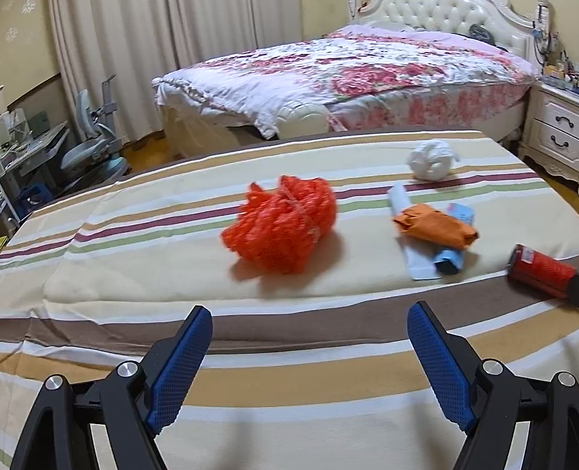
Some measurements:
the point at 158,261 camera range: 22.4 cm
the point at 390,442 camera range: 10.3 cm
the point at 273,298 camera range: 18.0 cm
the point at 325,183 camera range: 19.4 cm
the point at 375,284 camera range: 17.5 cm
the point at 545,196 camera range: 20.6 cm
